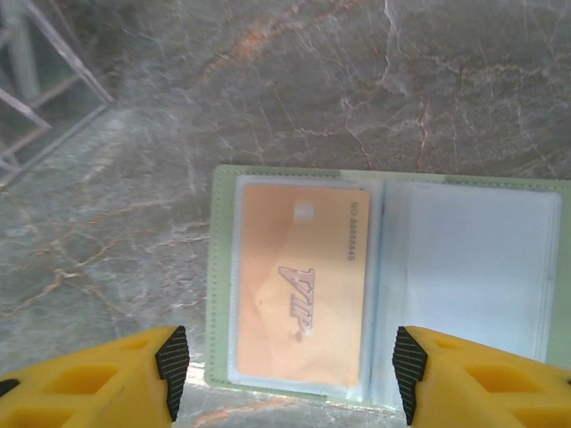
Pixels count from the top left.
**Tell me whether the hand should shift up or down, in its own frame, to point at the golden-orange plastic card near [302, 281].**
It's down in the gripper's frame.

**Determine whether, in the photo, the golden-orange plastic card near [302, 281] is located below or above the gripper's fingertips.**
In the photo, the golden-orange plastic card near [302, 281] is above the gripper's fingertips.

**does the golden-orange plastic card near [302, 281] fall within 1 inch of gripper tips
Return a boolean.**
False

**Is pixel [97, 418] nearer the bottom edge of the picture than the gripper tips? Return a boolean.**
True.

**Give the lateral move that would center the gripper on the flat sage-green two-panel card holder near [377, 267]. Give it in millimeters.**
That's 38 millimeters to the right.

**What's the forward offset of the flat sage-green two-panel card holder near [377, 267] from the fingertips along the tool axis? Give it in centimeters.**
Looks like 6 centimeters.

